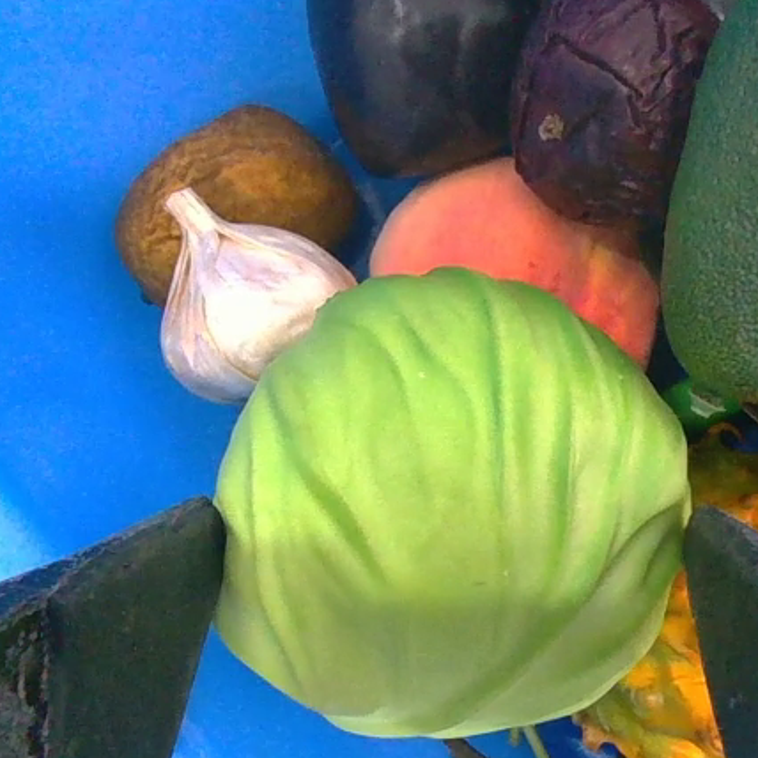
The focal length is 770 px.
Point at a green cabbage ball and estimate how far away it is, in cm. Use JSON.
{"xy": [454, 495], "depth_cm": 12.1}
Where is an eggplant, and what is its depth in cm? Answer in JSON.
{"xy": [418, 52], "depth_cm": 17.0}
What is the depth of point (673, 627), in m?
0.17
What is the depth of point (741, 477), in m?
0.18
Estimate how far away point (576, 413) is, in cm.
12.9
